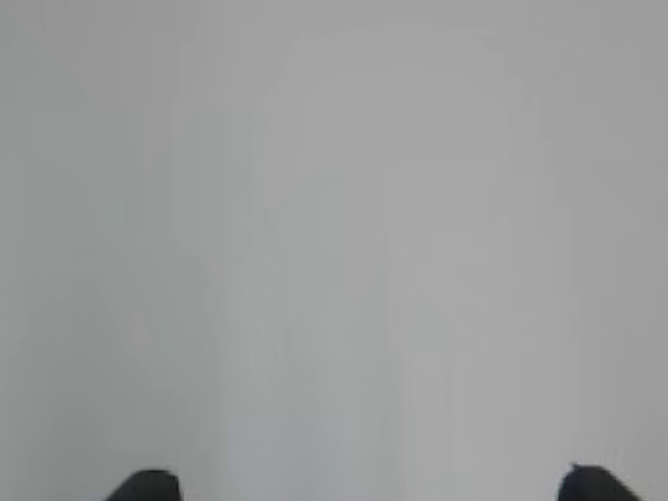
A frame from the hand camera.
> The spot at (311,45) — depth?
456 mm.
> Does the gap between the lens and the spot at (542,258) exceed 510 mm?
No.
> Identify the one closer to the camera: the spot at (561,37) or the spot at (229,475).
The spot at (229,475).
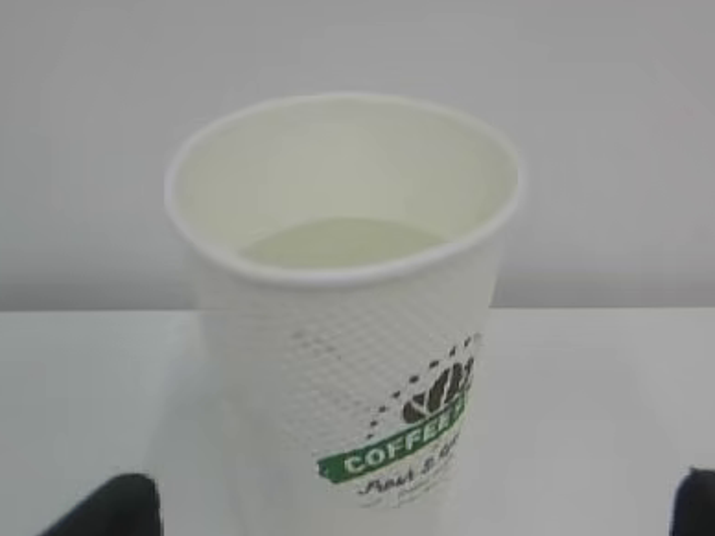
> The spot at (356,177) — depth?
253 mm.
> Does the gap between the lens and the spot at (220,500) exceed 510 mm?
No.
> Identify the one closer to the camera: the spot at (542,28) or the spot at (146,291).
The spot at (542,28).
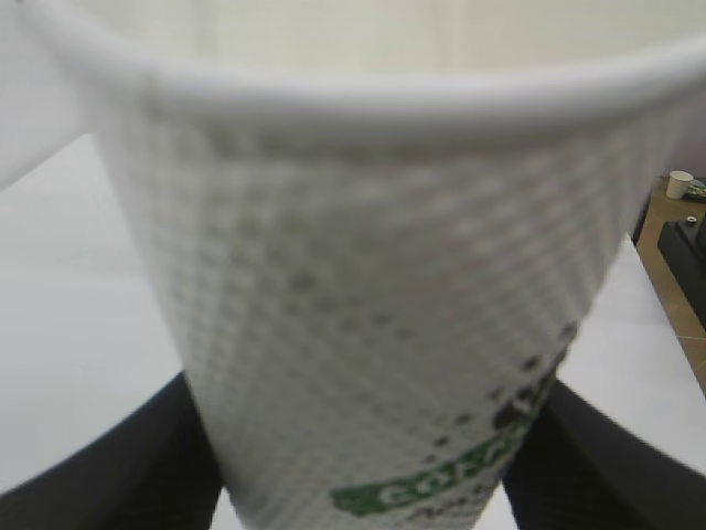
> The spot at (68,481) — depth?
71 mm.
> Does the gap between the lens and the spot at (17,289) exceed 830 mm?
No.
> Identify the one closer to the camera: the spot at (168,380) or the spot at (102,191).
The spot at (168,380).
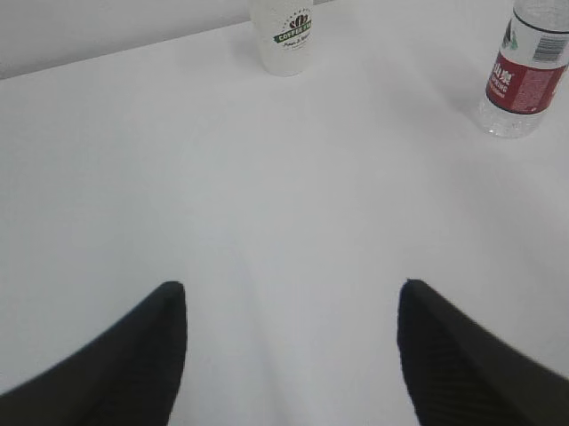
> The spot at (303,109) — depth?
513 mm.
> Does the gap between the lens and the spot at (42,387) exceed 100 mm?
No.
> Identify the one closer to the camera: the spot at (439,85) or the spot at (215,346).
The spot at (215,346).
